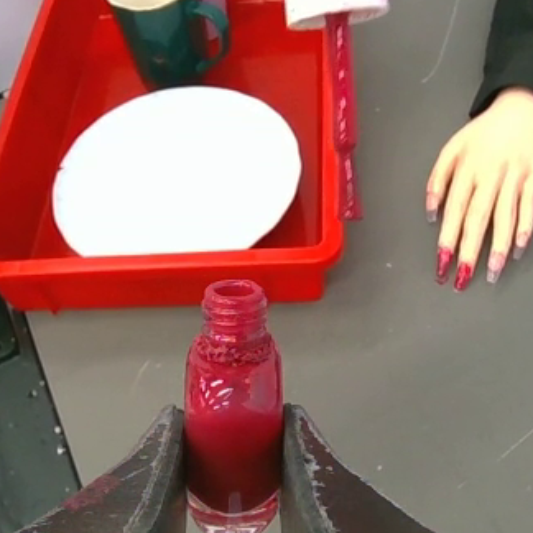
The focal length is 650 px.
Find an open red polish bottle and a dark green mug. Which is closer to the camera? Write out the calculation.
Open red polish bottle: at (234, 410), depth ≈ 11.9 cm
Dark green mug: at (160, 7), depth ≈ 55.6 cm
Compare the depths: 11.9 < 55.6
Closer to the camera: open red polish bottle
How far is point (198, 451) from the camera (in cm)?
12.5
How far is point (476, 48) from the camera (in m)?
0.638
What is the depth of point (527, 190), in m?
0.505
